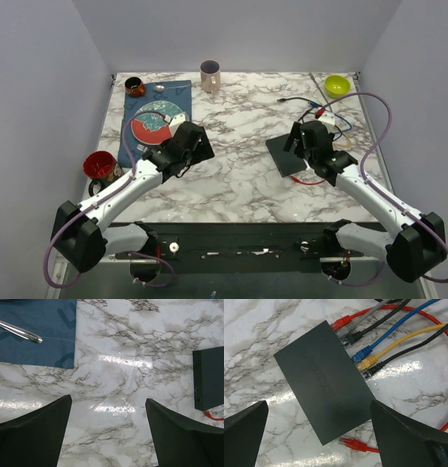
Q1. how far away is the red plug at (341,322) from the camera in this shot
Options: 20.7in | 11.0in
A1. 11.0in

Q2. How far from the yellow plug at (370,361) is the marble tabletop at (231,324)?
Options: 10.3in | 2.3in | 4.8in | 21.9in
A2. 10.3in

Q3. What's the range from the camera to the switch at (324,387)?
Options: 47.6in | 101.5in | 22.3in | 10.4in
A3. 10.4in

